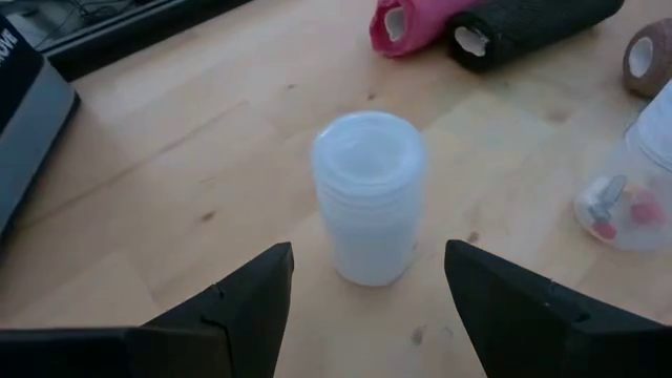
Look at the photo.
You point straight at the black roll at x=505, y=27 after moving 0.083 m to the right and 0.078 m up.
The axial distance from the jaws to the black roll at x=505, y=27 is 0.113 m.
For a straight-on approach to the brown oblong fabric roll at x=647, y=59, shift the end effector 0.148 m to the right and 0.061 m up.
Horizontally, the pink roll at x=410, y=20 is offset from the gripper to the right.
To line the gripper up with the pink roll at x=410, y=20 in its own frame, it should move 0.030 m to the right and 0.082 m up.
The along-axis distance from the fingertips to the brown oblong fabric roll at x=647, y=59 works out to 0.090 m.
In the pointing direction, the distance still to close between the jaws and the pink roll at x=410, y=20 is 0.118 m.
